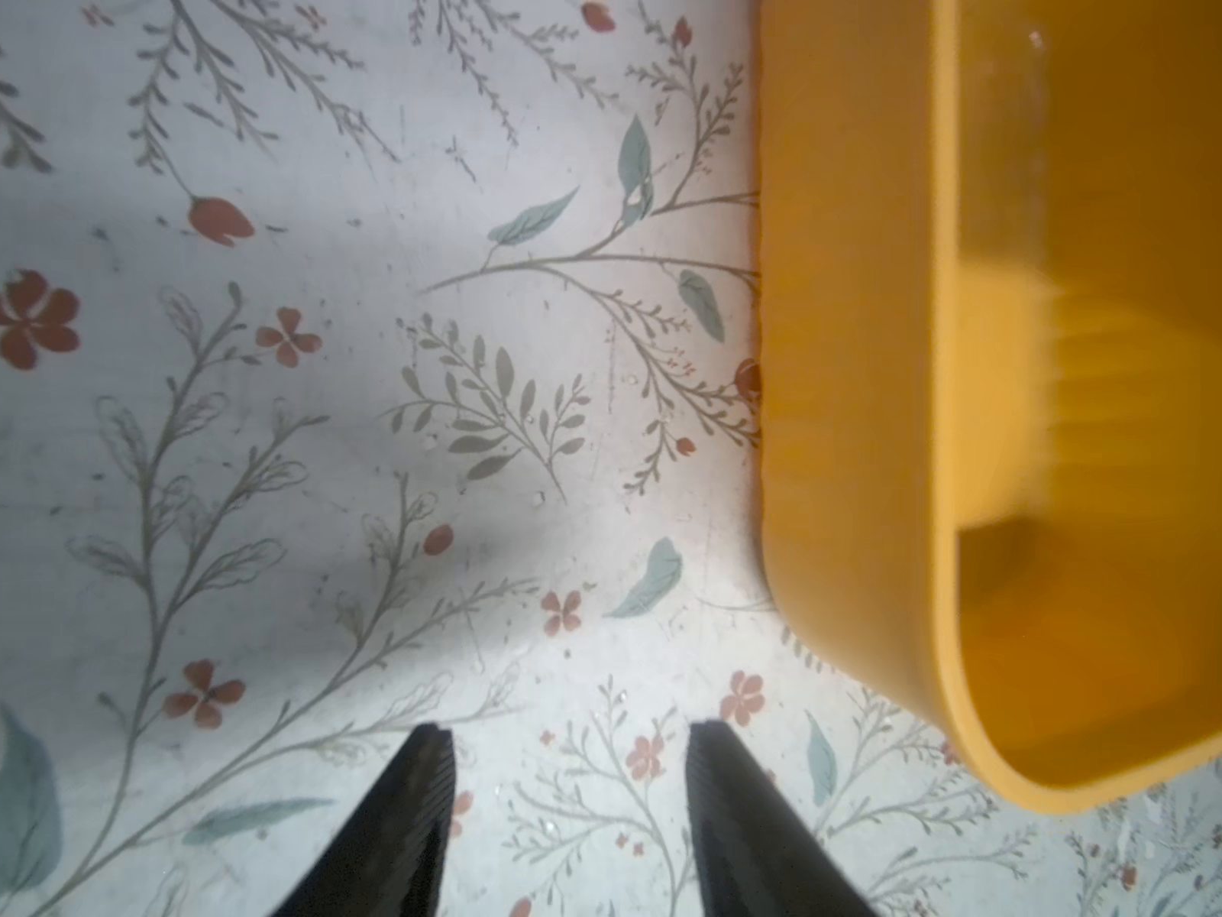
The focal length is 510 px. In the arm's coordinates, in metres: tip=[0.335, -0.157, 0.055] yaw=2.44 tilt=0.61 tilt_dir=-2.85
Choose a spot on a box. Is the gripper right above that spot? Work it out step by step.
Box: pixel (855, 398)
Going straight down, the gripper lands at: (506, 668)
Offset right in the image ≈ 0.071 m
Offset up in the image ≈ 0.064 m
Image right, in the arm's axes = (cos(yaw), sin(yaw)) = (cos(2.44), sin(2.44)) = (-0.764, 0.645)
Image up, in the arm's axes = (-sin(yaw), cos(yaw)) = (-0.645, -0.764)
Move = offset right · image right + offset up · image up = 0.071 · (-0.764, 0.645) + 0.064 · (-0.645, -0.764) = (-0.096, -0.003) m
Goal = tip + move = (0.335, -0.157) + (-0.096, -0.003) = (0.239, -0.160) m
Length of the move = √((-0.096)² + (-0.003)²) = 0.096 m
Lined up (within 0.02 m)? 0.096 ≥ 0.02, so no
